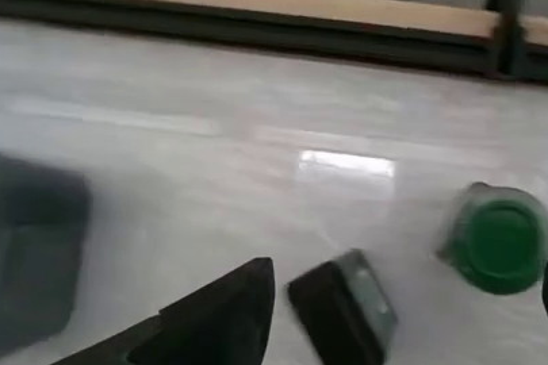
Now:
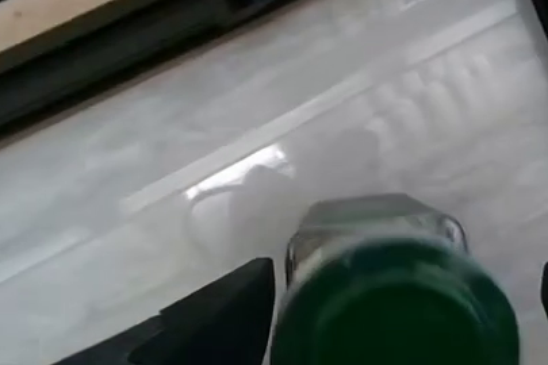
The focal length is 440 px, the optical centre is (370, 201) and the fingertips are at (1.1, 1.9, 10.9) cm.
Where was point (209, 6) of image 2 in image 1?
[486, 61]
